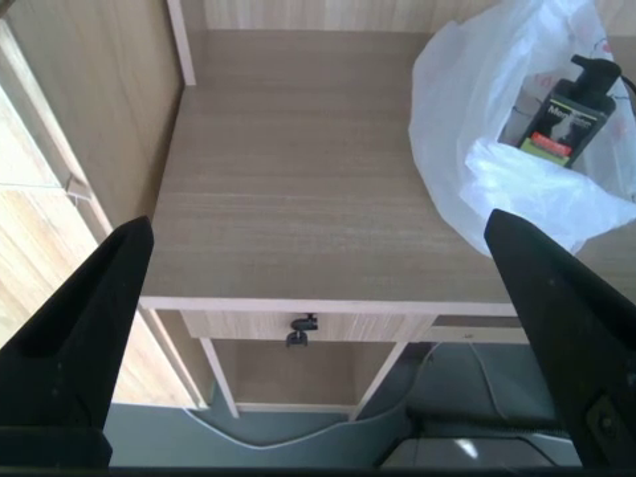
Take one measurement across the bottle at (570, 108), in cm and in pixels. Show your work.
Actual size: about 6.2 cm
Endpoints: (548, 93), (600, 128)
Size in pixels = sqrt((600 - 548)^2 + (128 - 93)^2) = 63 px
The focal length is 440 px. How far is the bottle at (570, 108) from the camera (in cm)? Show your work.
Depth = focal length * actual size / size in pixels = 440 * 6.2 / 63 = 43.3 cm
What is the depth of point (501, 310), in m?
0.43
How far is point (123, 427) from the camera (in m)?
1.03
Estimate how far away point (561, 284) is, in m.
0.10
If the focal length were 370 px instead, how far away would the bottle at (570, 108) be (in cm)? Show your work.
Depth = focal length * actual size / size in pixels = 370 * 6.2 / 63 = 36.4 cm
